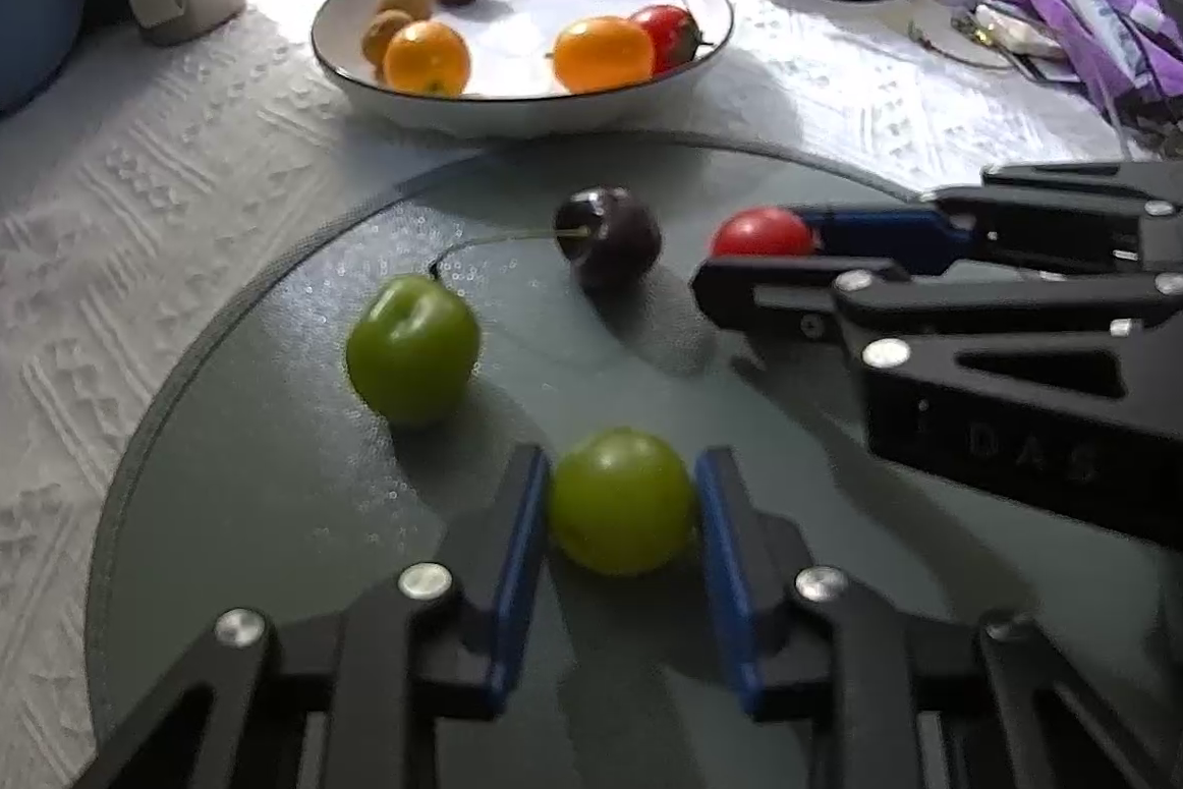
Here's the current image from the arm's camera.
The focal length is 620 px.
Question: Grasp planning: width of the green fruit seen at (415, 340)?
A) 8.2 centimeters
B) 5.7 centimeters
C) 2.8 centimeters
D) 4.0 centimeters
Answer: C

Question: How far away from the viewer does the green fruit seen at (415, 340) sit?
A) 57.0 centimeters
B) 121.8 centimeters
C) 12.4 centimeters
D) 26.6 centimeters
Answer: C

